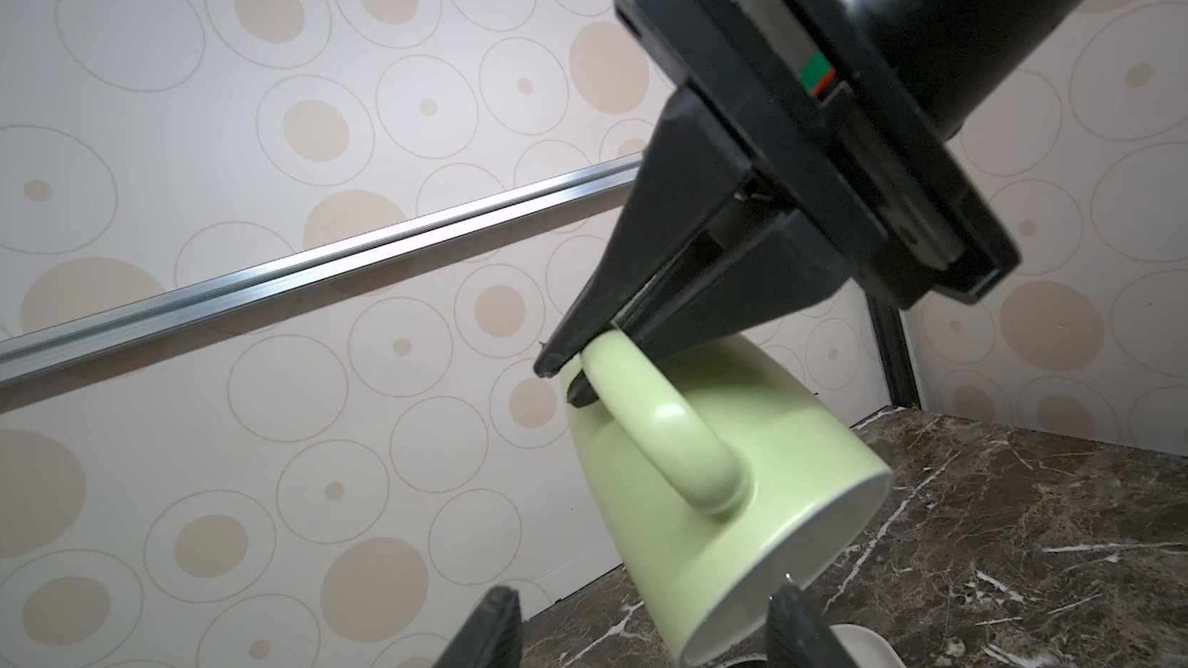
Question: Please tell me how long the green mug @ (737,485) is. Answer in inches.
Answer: about 3.6 in

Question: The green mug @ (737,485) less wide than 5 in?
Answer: yes

